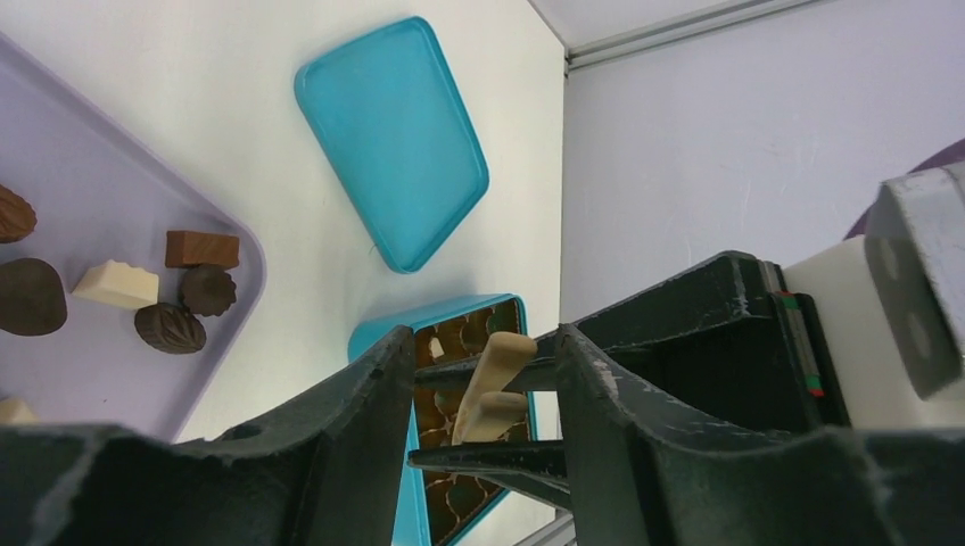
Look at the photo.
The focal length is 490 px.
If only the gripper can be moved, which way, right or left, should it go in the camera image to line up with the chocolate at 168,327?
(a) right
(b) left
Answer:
(b) left
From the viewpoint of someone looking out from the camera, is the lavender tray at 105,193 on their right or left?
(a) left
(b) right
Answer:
(a) left
